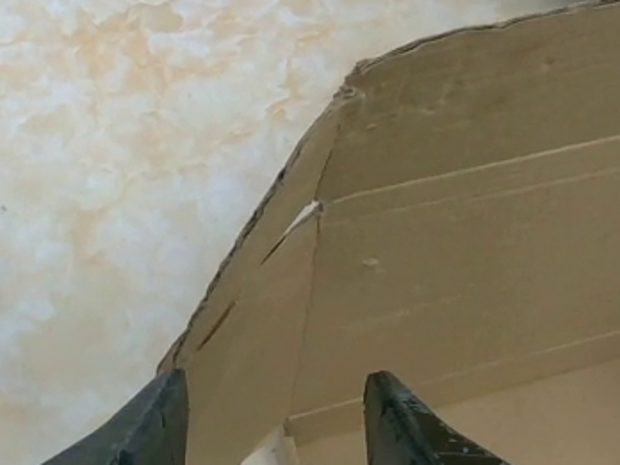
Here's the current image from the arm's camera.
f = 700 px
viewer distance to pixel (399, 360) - 0.30 m
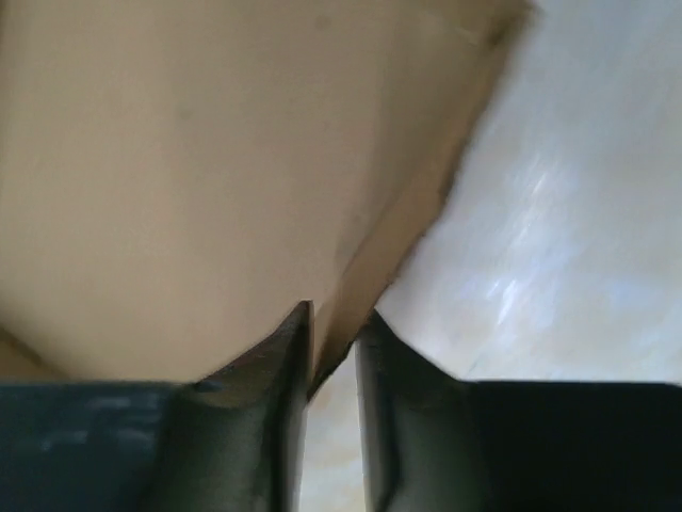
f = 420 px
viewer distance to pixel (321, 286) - 0.19 m
